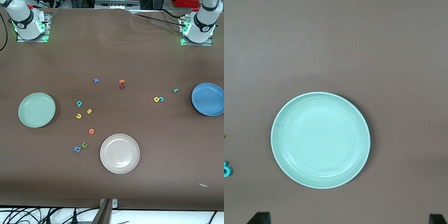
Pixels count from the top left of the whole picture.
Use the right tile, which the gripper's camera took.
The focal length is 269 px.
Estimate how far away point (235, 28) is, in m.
0.525
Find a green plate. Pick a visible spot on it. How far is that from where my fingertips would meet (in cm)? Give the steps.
Where the fingertips would meet: at (352, 220), depth ≈ 16.4 cm
Green plate: at (321, 140), depth ≈ 55.5 cm
Ahead = object depth − fingertip depth = 55.5 − 16.4 = 39.1 cm
Right of the fingertips ≈ -9.0 cm
Down from the fingertips ≈ -2.3 cm
Straight-line distance = √(ahead² + right² + down²) = √(39.1² + (-9.0)² + (-2.3)²) = 40.2 cm
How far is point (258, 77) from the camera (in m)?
0.540
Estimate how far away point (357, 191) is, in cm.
57.7
